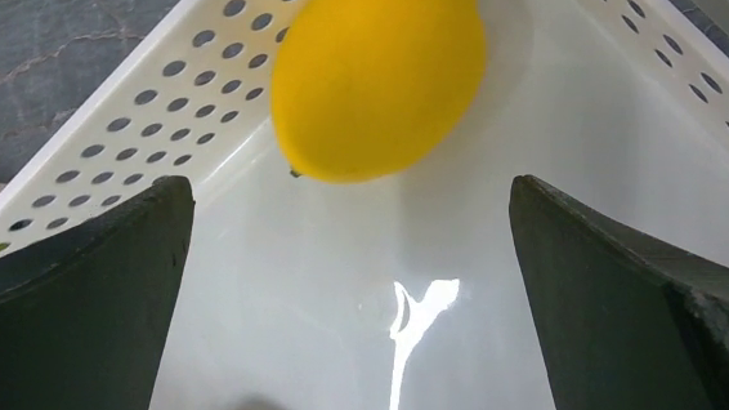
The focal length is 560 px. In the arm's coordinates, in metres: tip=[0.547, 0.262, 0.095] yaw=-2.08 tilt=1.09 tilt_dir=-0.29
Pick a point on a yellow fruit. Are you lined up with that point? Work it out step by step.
Yellow fruit: pixel (380, 61)
Going straight down, the gripper lands at: (425, 194)
Error right in the image: about 0.004 m
Error up in the image: about 0.039 m
Image right, in the arm's axes = (cos(yaw), sin(yaw)) = (cos(-2.08), sin(-2.08)) = (-0.487, -0.873)
Image up, in the arm's axes = (-sin(yaw), cos(yaw)) = (0.873, -0.487)
Move = error right * image right + error up * image up = 0.004 * (-0.487, -0.873) + 0.039 * (0.873, -0.487) = (0.032, -0.022) m
Goal = tip + move = (0.547, 0.262) + (0.032, -0.022) = (0.579, 0.240) m
Length of the move = sqrt(0.032^2 + (-0.022)^2) = 0.039 m
Lined up (within 0.02 m)? 0.039 >= 0.02, so no
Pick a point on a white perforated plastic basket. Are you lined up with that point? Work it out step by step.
White perforated plastic basket: pixel (338, 271)
Going straight down, the gripper lands at: (425, 194)
Error right in the image: about -0.038 m
Error up in the image: about -0.031 m
Image right, in the arm's axes = (cos(yaw), sin(yaw)) = (cos(-2.08), sin(-2.08)) = (-0.487, -0.873)
Image up, in the arm's axes = (-sin(yaw), cos(yaw)) = (0.873, -0.487)
Move = error right * image right + error up * image up = -0.038 * (-0.487, -0.873) + (-0.031) * (0.873, -0.487) = (-0.009, 0.048) m
Goal = tip + move = (0.547, 0.262) + (-0.009, 0.048) = (0.538, 0.310) m
Length of the move = sqrt((-0.009)^2 + 0.048^2) = 0.049 m
Lined up (within 0.02 m)? 0.049 >= 0.02, so no
